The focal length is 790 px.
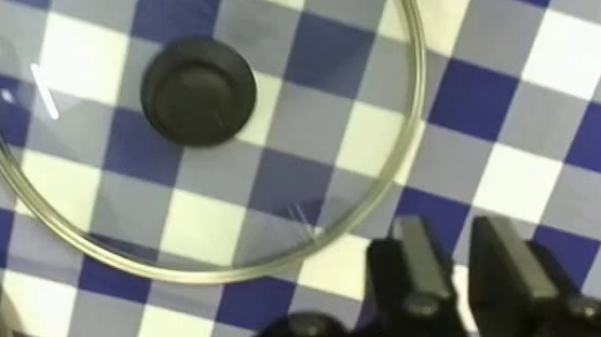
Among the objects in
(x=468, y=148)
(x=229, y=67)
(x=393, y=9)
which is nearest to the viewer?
(x=229, y=67)

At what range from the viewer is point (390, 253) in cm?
15.3

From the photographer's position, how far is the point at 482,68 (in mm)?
450

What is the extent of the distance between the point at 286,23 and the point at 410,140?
9.6 cm

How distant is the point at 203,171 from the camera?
0.47 meters

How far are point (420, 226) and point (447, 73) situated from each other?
0.977 ft

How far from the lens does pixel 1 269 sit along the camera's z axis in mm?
487

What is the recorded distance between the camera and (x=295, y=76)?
0.45 metres

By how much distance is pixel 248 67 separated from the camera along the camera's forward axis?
407 mm

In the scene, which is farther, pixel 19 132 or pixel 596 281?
pixel 596 281

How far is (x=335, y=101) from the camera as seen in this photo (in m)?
0.45

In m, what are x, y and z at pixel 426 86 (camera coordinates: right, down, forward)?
(0.072, -0.047, 0.451)

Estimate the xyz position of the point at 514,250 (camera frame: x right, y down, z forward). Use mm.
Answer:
(41, 16, 151)

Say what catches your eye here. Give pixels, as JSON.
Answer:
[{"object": "glass lid", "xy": [197, 92]}]

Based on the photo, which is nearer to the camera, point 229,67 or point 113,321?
point 229,67

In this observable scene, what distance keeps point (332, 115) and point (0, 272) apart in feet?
0.74

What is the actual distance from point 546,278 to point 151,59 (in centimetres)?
33.5

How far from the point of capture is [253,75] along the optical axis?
1.340ft
